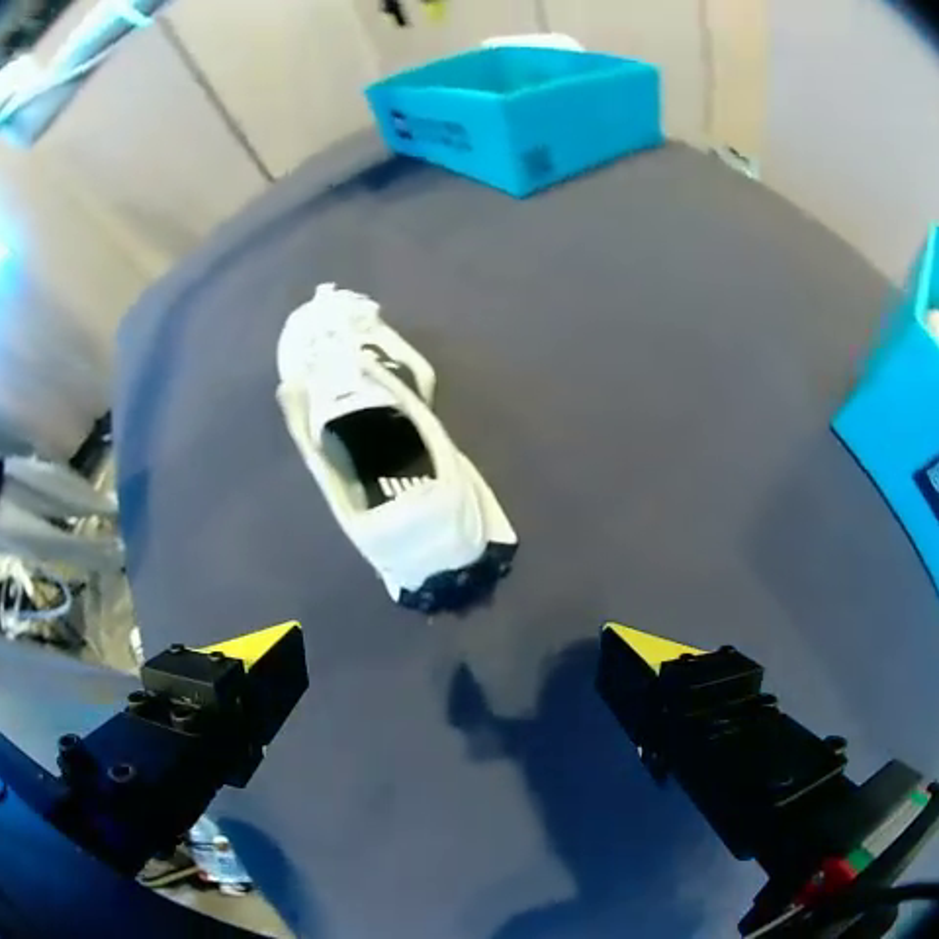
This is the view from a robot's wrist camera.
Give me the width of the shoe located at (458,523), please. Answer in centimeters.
7.7 cm
